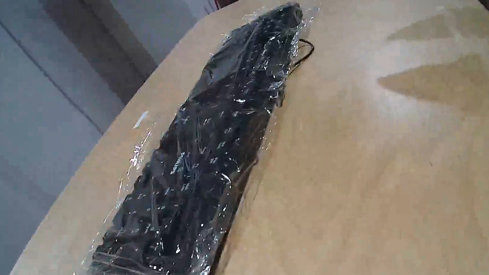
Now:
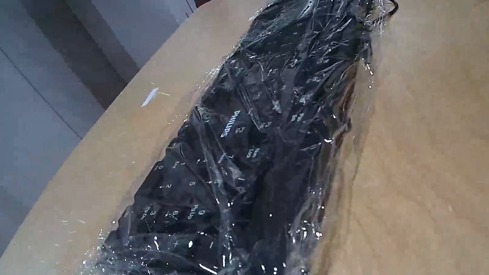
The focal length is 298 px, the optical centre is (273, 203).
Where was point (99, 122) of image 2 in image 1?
[103, 137]
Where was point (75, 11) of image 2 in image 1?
[94, 9]
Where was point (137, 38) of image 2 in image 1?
[155, 34]
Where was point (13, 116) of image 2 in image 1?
[38, 113]
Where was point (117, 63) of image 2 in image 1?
[135, 59]
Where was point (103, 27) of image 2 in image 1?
[121, 24]
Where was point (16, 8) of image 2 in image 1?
[37, 9]
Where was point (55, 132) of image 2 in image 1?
[77, 128]
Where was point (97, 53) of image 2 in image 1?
[117, 49]
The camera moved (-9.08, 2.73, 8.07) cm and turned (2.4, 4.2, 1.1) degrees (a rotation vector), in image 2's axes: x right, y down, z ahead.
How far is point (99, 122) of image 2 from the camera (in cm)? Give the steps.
Same point in image 1: (103, 137)
Lens distortion: too large to triangulate
Estimated depth ≈ 41.5 cm
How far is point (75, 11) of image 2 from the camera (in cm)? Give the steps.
Same point in image 1: (94, 9)
Lens distortion: too large to triangulate
Estimated depth ≈ 179.1 cm
